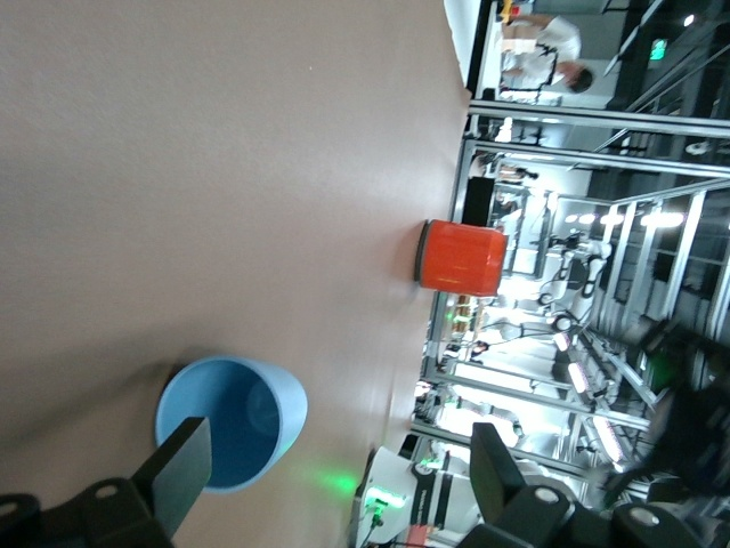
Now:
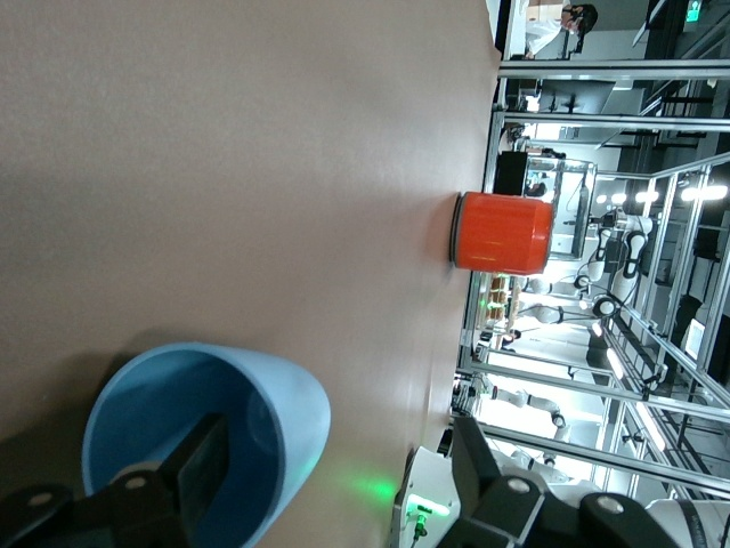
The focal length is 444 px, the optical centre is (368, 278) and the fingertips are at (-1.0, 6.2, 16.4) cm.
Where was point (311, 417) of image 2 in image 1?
[296, 408]
